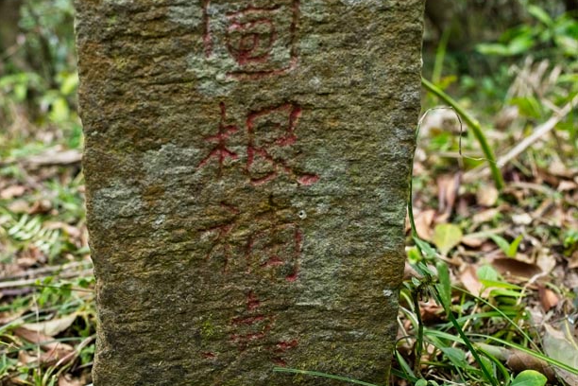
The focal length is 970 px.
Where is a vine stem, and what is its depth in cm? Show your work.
Location: (472, 128)
Endpoints: (425, 78), (503, 186)
Span in pixels = √((503 − 425)² + (186 − 78)²) = 133 px
Actual span ≈ 8.3 cm
Distance from the camera = focal length × actual span / span in pixels = 970 × 8.3 / 133 = 60.5 cm
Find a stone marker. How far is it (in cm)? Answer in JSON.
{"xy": [246, 171], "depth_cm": 40.7}
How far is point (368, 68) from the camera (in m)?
0.403
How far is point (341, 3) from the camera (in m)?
0.394
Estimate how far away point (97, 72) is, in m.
0.383
